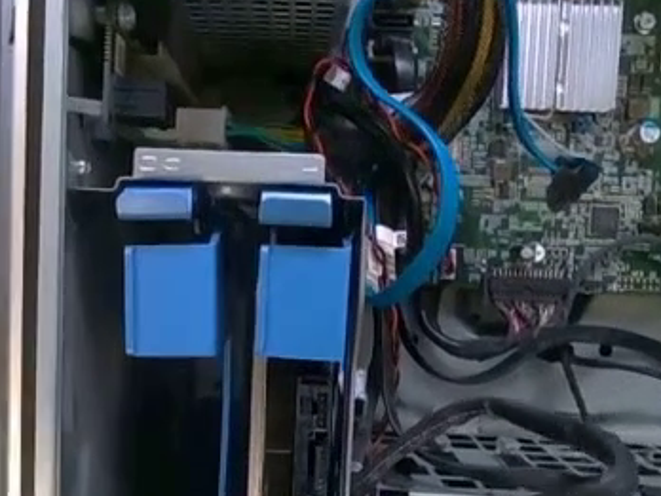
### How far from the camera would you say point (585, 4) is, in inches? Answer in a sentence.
Along the camera's viewing axis, point (585, 4) is 12.2 in out.

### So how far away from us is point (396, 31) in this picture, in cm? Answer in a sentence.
In camera coordinates, point (396, 31) has a depth of 30.1 cm.

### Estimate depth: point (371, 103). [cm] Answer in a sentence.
The estimated depth of point (371, 103) from the camera is 23.1 cm.

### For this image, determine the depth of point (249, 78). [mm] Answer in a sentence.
In this image, the depth of point (249, 78) is roughly 308 mm.

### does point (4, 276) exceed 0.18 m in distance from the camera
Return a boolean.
true

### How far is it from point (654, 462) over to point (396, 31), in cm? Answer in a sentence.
Between point (654, 462) and point (396, 31), the distance is 19.2 cm.

